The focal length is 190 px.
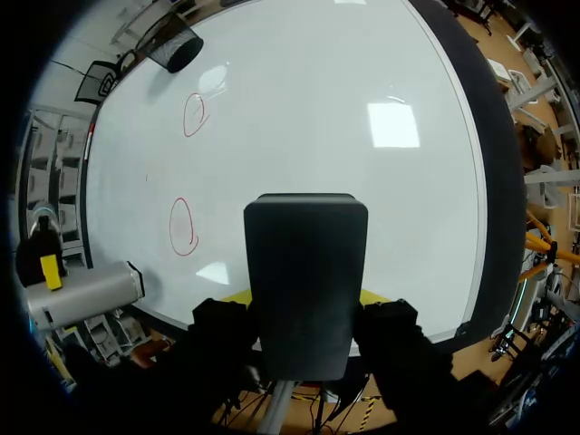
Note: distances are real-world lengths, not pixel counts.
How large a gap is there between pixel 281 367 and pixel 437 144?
0.23 metres

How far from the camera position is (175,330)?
0.774 feet

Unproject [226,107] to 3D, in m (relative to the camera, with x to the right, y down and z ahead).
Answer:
(-0.089, -0.131, 0.186)

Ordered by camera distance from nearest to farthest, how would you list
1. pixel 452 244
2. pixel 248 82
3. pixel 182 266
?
1. pixel 452 244
2. pixel 248 82
3. pixel 182 266

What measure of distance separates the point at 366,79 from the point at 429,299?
0.25m

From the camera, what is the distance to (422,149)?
0.506 ft

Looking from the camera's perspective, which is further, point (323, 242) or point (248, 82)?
point (248, 82)

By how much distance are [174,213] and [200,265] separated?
0.249ft

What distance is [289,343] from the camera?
3.21 inches

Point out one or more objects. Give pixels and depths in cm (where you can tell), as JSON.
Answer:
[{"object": "whiteboard", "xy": [362, 91], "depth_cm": 15.9}, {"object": "probe", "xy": [85, 294]}, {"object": "eraser", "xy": [306, 281], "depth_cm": 7.6}]

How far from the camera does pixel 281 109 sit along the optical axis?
0.18m

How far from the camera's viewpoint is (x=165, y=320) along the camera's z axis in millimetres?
234

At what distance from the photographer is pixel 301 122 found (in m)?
0.17

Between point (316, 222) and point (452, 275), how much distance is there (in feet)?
0.64

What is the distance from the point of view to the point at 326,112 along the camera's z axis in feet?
0.55

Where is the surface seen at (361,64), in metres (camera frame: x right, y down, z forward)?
(0.067, -0.172, 0.156)

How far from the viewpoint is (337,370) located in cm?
8.5

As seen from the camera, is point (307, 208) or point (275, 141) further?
point (275, 141)
